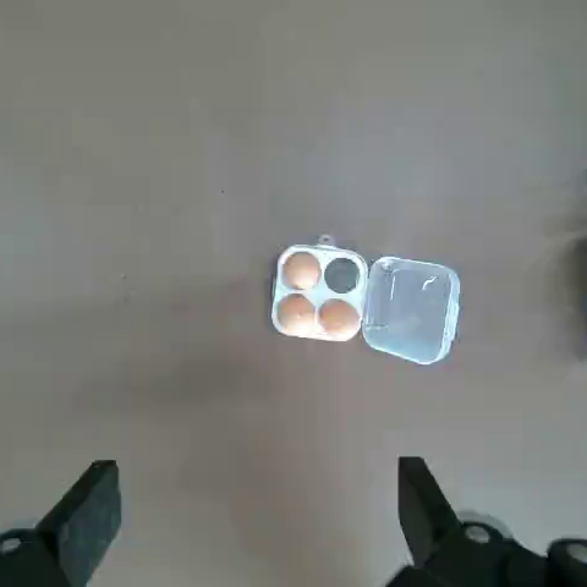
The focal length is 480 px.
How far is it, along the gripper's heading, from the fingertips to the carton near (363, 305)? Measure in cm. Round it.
38 centimetres
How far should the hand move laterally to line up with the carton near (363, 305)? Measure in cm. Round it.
right: 9 centimetres
